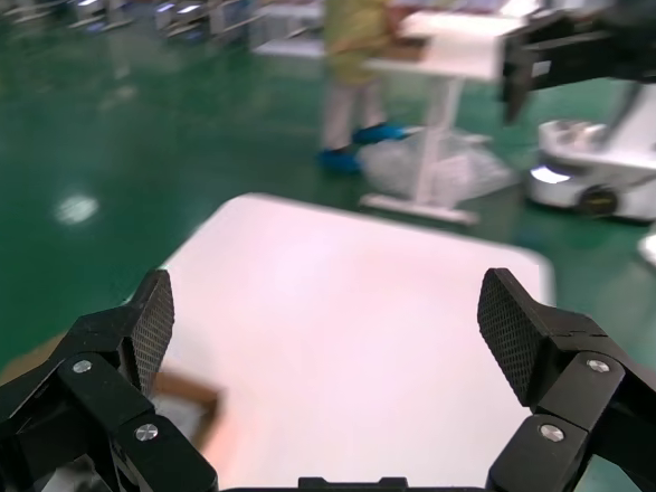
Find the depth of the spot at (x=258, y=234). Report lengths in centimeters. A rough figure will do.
~80 centimeters.

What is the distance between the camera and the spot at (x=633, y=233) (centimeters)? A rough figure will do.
~163 centimeters.

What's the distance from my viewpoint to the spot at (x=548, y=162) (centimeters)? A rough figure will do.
~166 centimeters.

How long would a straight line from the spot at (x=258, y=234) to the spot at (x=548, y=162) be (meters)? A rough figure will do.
~1.23 meters.

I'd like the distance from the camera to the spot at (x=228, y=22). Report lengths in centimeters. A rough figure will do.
~387 centimeters.

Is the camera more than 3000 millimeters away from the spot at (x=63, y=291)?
No.

